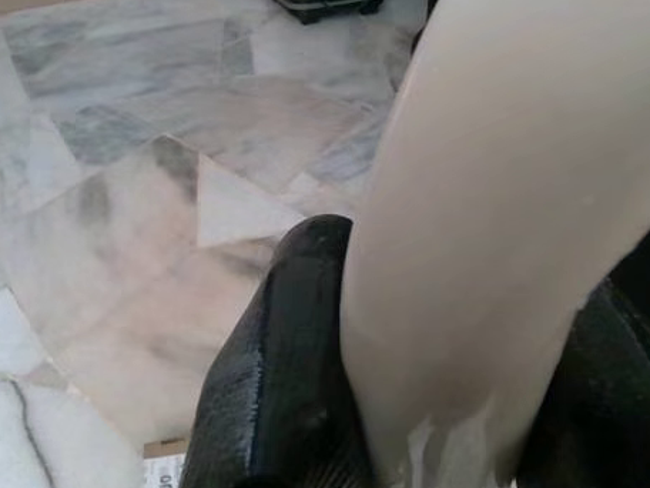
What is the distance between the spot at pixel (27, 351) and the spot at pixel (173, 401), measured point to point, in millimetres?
252 millimetres

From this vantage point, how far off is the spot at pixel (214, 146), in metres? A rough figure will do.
1.18 metres

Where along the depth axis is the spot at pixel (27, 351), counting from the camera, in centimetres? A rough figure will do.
90 centimetres

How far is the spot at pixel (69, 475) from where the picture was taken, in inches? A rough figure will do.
31 inches

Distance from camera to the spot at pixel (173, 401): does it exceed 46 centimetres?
Yes

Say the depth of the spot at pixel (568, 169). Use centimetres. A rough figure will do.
7 centimetres

